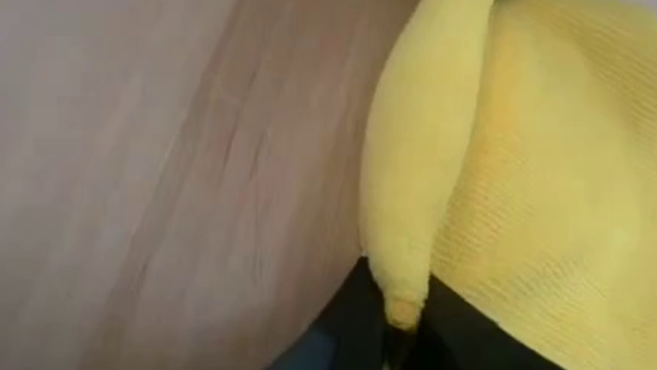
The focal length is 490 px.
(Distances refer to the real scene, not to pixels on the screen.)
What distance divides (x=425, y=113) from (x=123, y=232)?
0.07 metres

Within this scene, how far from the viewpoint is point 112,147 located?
0.08 metres

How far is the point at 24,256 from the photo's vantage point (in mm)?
76

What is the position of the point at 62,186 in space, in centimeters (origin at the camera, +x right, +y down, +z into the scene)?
(-4.3, 0.0, 8.0)

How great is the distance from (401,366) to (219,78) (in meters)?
0.07

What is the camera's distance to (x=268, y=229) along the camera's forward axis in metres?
0.09

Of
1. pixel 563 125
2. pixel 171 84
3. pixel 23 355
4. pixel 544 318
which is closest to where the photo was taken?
pixel 23 355

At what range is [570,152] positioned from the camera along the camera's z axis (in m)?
0.15

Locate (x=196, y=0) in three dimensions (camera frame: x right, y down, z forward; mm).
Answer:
(-27, -38, 102)

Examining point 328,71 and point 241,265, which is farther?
point 328,71

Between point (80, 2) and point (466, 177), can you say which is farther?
point (466, 177)

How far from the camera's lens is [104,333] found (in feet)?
0.26

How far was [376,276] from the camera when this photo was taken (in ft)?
0.31

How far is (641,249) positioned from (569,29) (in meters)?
0.08

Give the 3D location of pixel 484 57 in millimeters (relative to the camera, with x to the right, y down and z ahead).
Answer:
(45, -36, 139)

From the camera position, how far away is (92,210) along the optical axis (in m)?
0.08

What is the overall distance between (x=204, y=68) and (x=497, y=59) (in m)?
0.09

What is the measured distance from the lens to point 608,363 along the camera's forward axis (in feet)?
0.41

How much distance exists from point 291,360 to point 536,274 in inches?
3.34

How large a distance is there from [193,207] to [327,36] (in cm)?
5.2

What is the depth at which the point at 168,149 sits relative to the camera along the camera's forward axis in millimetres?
91

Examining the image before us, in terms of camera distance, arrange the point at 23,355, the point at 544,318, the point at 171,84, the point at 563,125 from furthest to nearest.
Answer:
1. the point at 563,125
2. the point at 544,318
3. the point at 171,84
4. the point at 23,355
